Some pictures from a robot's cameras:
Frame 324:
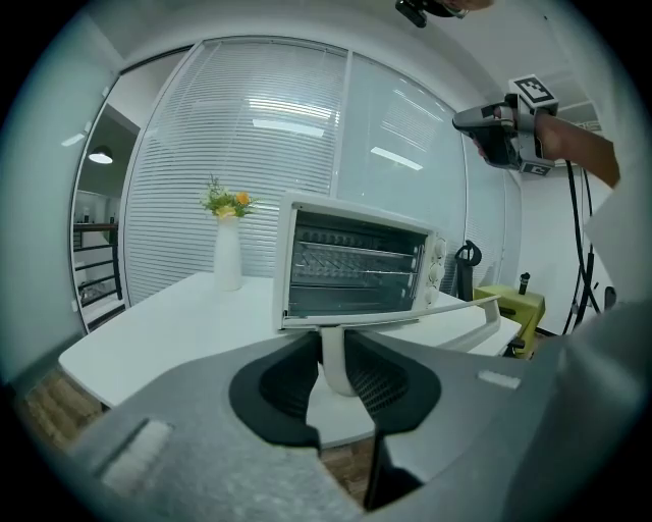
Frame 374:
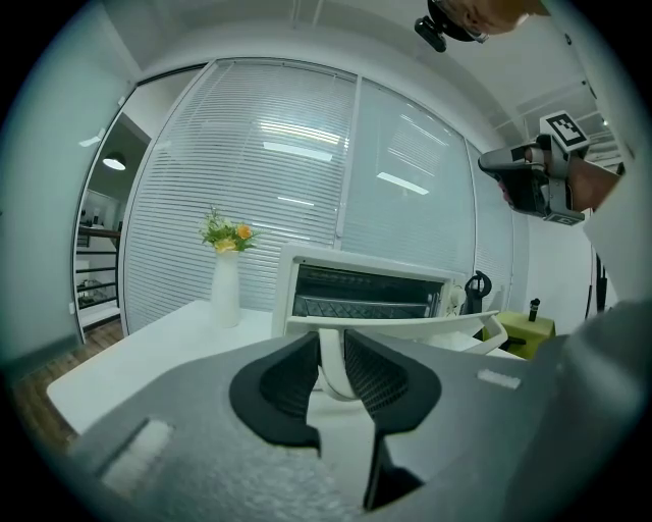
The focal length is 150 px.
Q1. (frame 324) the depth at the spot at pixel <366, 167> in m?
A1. ~0.704 m.

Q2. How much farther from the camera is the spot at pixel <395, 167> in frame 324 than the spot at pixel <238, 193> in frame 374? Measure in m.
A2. 0.164 m.

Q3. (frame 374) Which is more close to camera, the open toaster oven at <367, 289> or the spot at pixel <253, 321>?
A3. The open toaster oven at <367, 289>.

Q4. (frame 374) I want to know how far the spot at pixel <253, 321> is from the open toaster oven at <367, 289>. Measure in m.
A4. ~0.424 m.

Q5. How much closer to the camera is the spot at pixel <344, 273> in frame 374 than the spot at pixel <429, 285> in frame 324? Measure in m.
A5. 0.102 m.

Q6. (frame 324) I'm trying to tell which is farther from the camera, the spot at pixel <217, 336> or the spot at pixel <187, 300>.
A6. The spot at pixel <187, 300>.

